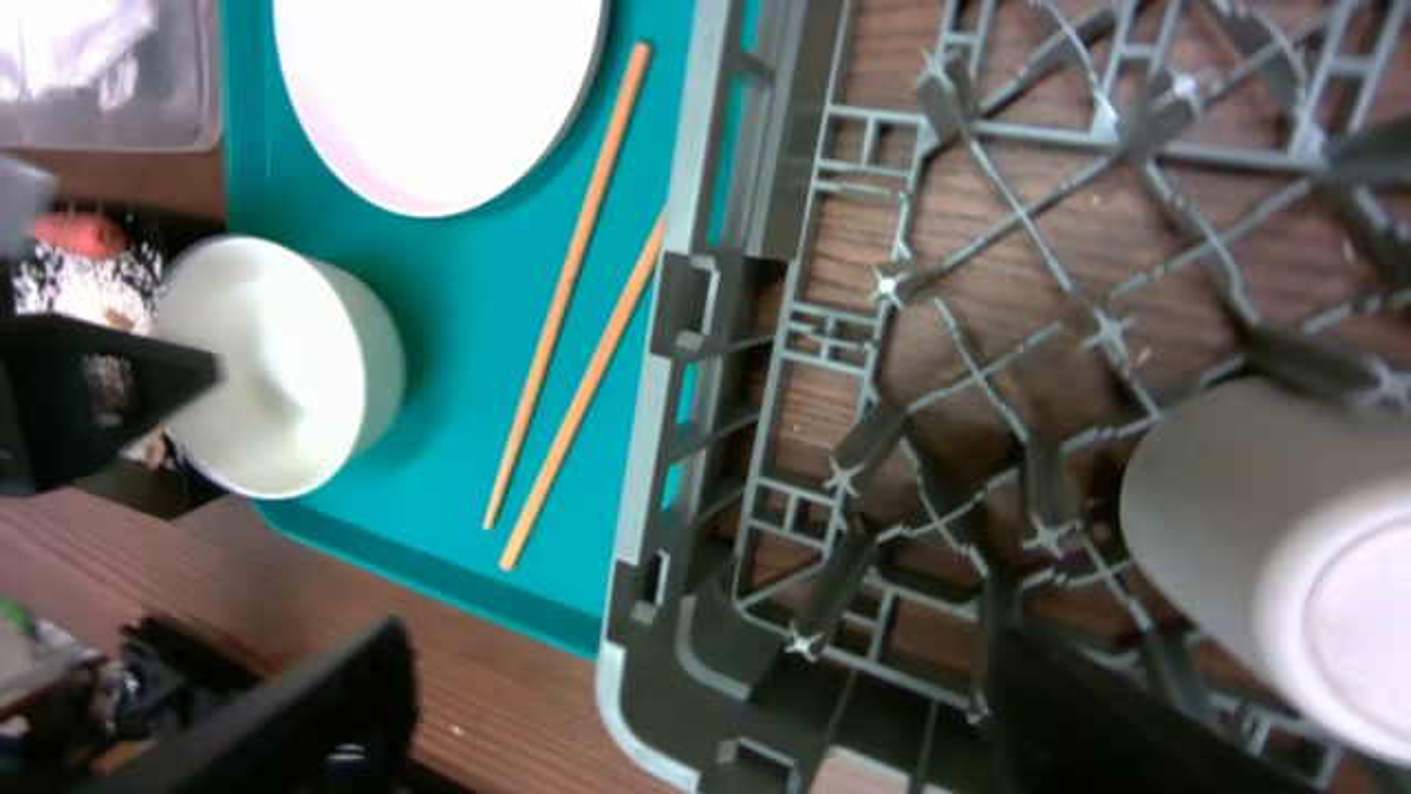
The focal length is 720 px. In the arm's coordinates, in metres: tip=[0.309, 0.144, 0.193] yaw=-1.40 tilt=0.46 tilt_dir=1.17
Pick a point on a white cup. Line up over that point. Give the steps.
White cup: at (267, 307)
Where the gripper would land: (865, 444)
Offset right in the picture ≈ -0.308 m
Offset up in the picture ≈ 0.028 m
Picture right, in the arm's axes = (cos(yaw), sin(yaw)) = (cos(-1.40), sin(-1.40)) = (0.170, -0.985)
Picture up, in the arm's axes = (-sin(yaw), cos(yaw)) = (0.985, 0.170)
Move = offset right × picture right + offset up × picture up = -0.308 × (0.170, -0.985) + 0.028 × (0.985, 0.170) = (-0.025, 0.308) m
Target = tip + move = (0.309, 0.144) + (-0.025, 0.308) = (0.284, 0.452) m
Distance to move = √((-0.025)² + 0.308²) = 0.309 m
Already lined up (within 0.02 m)? 0.309 ≥ 0.02, so no
